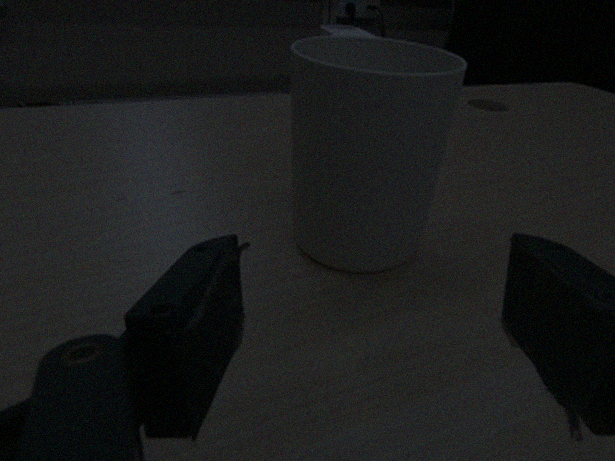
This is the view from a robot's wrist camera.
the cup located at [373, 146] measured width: 2.7 inches
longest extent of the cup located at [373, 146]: 4.6 inches
